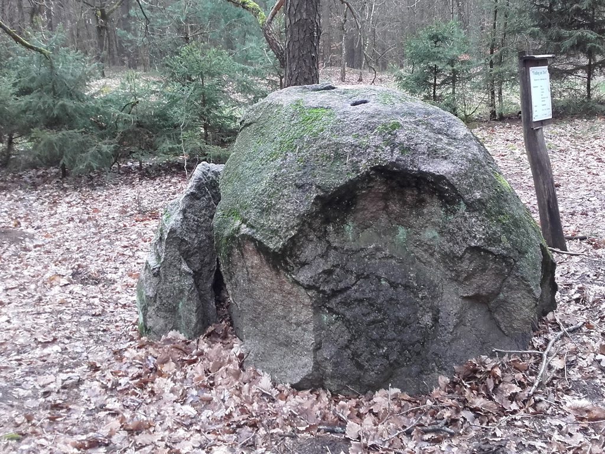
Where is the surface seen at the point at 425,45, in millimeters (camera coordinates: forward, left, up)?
(14320, -3607, 5328)

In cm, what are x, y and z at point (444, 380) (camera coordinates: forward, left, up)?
(383, -111, -121)

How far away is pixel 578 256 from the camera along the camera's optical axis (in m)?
5.62

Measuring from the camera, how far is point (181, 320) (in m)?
4.78

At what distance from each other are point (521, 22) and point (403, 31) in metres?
15.5

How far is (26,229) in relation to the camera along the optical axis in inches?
331

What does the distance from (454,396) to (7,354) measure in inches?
162

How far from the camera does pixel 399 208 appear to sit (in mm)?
3836

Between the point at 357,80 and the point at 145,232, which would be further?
the point at 357,80

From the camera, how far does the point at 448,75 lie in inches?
595

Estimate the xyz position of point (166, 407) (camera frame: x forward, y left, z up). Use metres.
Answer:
(3.88, 1.08, -1.44)

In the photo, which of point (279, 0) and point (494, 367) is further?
point (279, 0)

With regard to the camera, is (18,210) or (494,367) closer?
(494,367)

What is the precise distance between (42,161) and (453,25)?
39.4 feet

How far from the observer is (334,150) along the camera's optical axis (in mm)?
3770

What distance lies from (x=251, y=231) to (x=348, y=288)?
88 centimetres

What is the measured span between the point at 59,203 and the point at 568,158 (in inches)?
436

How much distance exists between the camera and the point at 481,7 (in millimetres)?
17562

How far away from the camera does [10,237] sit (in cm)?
789

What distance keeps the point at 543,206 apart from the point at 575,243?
98cm

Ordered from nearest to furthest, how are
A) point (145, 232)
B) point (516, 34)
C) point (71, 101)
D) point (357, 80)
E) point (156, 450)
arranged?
1. point (156, 450)
2. point (145, 232)
3. point (71, 101)
4. point (516, 34)
5. point (357, 80)

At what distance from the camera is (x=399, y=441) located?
11.0ft

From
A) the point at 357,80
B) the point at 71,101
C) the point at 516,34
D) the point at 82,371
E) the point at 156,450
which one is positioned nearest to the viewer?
the point at 156,450
